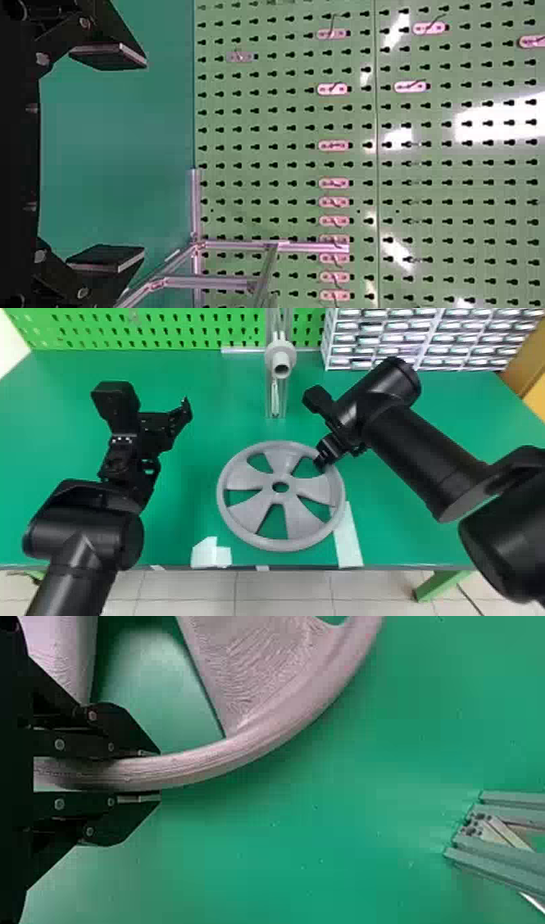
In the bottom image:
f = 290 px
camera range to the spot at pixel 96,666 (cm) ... 16.6
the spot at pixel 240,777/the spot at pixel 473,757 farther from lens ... spot at pixel 473,757
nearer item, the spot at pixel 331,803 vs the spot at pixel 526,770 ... spot at pixel 331,803
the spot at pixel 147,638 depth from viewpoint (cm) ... 17.0
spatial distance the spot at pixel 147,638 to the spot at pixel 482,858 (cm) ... 25.1
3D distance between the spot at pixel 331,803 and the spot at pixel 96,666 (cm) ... 16.4
